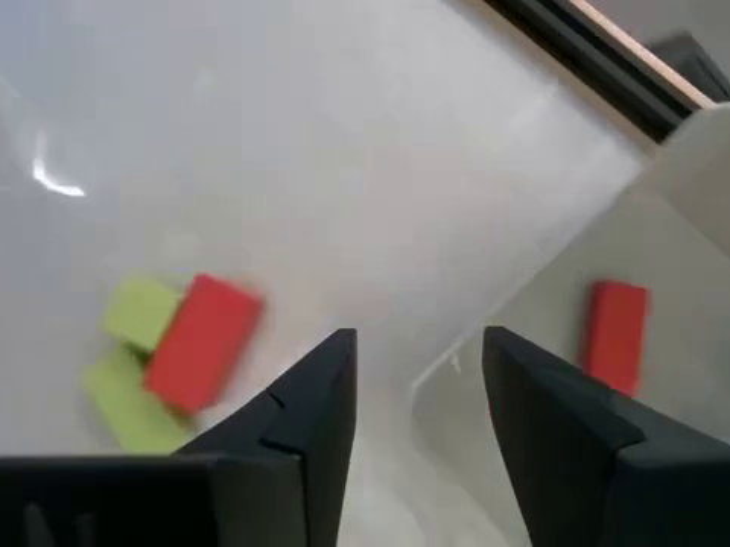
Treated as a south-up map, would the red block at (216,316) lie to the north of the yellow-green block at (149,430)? no
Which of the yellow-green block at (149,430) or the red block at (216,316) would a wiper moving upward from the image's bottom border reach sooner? the yellow-green block
